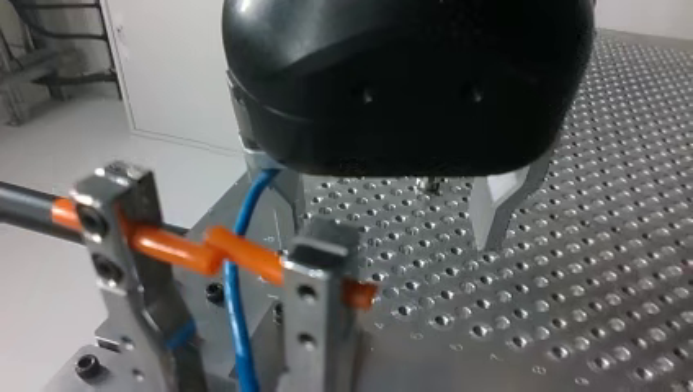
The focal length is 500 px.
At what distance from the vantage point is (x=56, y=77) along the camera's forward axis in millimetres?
1851

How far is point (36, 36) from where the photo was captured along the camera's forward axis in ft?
5.83

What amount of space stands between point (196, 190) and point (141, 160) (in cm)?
26.4

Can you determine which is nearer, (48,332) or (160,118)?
(48,332)

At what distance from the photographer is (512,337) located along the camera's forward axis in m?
0.26

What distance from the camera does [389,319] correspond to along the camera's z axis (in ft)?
0.87

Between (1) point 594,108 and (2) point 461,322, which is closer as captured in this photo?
(2) point 461,322

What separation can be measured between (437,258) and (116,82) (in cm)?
191.5

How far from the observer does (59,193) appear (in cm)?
147.8

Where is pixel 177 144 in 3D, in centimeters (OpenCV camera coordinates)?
(-60.4, -23.1, 172.1)

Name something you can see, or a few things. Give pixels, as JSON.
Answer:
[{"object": "blue cable", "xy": [232, 293]}, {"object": "orange clip", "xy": [237, 249]}]

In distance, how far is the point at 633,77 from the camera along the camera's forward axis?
57.4cm

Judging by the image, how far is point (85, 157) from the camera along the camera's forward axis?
1.63 m

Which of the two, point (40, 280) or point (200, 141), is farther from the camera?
point (200, 141)

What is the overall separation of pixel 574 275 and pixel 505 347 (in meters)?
0.08

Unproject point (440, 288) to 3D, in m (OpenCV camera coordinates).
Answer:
(0.051, 0.044, 0.287)

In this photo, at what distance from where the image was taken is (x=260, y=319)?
0.841 feet

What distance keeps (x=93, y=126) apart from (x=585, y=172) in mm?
1796
